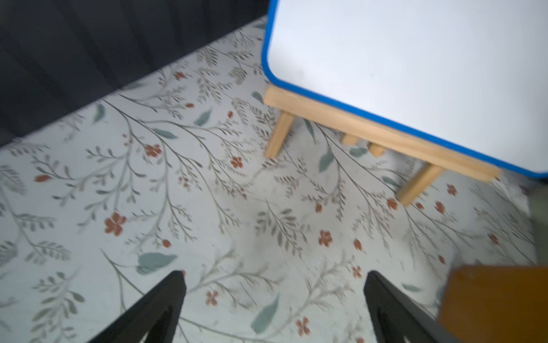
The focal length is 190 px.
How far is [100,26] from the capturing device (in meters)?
0.224

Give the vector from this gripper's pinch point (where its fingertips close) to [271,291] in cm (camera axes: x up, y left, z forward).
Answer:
(-5.8, 0.2, 8.9)

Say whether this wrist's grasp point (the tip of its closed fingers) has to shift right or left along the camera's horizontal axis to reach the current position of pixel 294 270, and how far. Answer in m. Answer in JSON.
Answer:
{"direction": "right", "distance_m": 0.022}

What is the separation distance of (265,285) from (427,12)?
0.751ft

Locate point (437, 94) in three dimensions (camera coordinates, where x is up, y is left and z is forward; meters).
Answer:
(0.052, -0.118, 0.138)

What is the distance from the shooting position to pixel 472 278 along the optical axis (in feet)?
0.654

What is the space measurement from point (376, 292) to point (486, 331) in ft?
0.556

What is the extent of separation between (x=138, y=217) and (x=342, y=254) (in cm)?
21.3

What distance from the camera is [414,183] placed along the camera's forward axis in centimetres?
22.5

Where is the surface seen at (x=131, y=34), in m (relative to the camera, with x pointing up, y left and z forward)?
(0.167, 0.185, 0.250)

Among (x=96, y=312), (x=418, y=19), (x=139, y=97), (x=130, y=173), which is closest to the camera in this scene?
(x=418, y=19)

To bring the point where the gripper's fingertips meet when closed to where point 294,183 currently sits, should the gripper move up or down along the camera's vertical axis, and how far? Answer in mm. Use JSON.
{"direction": "up", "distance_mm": 36}

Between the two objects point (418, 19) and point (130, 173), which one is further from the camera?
point (130, 173)

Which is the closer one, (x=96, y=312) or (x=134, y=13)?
(x=96, y=312)

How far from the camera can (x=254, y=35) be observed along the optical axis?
0.315 m

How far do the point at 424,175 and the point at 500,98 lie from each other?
9.9 cm

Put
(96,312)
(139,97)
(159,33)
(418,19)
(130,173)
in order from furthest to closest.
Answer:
(159,33) → (139,97) → (130,173) → (96,312) → (418,19)

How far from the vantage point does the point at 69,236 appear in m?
0.170

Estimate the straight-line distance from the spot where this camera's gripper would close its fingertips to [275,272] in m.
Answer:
0.105

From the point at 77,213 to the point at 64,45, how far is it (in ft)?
0.581

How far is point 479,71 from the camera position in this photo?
0.125 m

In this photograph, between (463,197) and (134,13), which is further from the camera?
(463,197)

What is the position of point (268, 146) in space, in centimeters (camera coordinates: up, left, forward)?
(2.6, 0.5, 22.1)

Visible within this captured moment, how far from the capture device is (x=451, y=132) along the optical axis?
0.151m

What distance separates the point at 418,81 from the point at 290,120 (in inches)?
4.07

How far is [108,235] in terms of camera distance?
0.176 metres

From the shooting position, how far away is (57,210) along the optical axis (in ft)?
0.575
